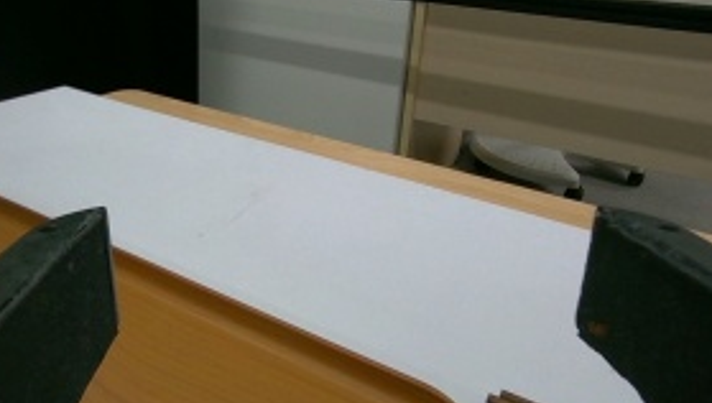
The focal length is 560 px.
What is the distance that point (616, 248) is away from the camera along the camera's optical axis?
93 millimetres

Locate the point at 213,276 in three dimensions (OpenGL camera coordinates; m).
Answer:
(-0.083, -0.044, -0.315)

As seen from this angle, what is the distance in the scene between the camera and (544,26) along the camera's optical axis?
130.7 centimetres

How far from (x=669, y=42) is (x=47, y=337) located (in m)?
1.375

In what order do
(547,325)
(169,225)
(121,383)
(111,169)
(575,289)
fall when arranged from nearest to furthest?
(121,383), (547,325), (575,289), (169,225), (111,169)

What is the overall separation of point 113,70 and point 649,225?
159.9 centimetres

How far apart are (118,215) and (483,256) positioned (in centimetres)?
24.7

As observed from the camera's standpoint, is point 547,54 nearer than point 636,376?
No

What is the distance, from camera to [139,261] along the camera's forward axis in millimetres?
299

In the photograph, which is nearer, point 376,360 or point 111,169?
point 376,360

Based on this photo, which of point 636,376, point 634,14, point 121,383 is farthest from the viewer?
point 634,14

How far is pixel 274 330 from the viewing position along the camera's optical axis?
0.265m

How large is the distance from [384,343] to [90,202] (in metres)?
0.239

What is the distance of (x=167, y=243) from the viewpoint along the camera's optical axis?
0.342 meters

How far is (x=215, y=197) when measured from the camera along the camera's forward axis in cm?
40.6

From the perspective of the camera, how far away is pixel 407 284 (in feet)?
1.073

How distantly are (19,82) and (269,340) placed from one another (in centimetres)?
131.5

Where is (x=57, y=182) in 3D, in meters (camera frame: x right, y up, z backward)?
(-0.231, 0.015, -0.406)

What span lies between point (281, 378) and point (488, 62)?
4.196ft

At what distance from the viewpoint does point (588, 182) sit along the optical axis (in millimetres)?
2010

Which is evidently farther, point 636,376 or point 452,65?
point 452,65

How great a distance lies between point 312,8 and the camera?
59.91 inches

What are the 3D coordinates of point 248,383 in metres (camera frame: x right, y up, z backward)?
(-0.048, -0.081, -0.241)
